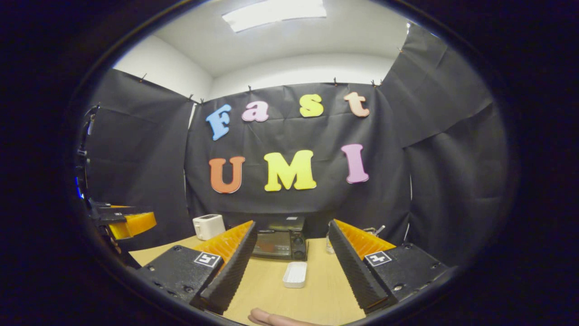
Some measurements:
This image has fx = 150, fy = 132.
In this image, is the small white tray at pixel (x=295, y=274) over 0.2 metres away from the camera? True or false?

true

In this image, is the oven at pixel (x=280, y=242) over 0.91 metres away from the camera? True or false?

false

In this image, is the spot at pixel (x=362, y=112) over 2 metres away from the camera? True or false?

false

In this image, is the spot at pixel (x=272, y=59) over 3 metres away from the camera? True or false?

false

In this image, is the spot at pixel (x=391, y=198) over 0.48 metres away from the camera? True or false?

true

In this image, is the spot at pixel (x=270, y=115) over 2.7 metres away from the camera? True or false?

false

